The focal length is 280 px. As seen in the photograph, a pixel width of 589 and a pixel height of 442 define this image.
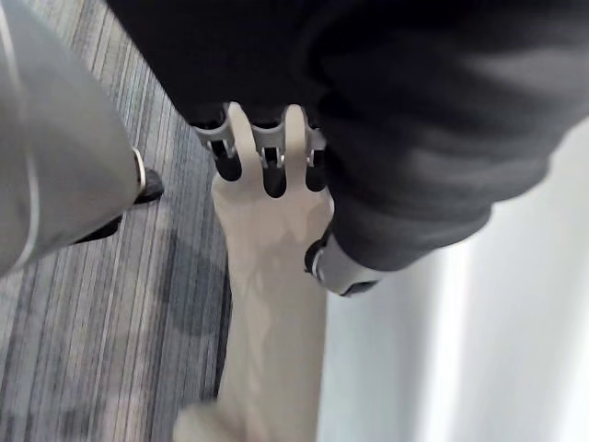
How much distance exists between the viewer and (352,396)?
178mm

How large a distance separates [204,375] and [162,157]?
409mm

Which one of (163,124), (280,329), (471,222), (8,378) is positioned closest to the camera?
(471,222)

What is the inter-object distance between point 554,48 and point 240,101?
6.1cm

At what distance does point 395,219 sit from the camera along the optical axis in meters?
0.06

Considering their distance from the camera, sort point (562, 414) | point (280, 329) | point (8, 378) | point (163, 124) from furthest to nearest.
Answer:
point (163, 124)
point (8, 378)
point (280, 329)
point (562, 414)

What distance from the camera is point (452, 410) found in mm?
170

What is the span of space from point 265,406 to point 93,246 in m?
0.41

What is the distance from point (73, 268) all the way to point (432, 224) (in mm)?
554

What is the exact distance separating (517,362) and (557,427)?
37 millimetres

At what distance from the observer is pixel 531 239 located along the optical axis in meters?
0.16

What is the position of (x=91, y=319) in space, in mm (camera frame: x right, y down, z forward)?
(-336, 143, 445)

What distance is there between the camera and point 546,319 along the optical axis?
0.16 m

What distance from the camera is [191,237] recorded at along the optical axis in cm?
53.0

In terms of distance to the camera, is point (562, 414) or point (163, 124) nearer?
point (562, 414)

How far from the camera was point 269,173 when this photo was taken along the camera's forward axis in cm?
17.1

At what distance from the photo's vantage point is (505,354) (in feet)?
0.51

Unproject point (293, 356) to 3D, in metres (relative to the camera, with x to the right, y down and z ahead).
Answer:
(-0.007, 0.103, 0.225)

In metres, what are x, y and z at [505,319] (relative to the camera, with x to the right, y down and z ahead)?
(0.119, 0.053, 0.162)

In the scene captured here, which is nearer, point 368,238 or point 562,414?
point 368,238

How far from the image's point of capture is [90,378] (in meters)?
0.43

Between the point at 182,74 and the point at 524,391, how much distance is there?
21.5cm

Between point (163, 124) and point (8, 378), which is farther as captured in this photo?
point (163, 124)
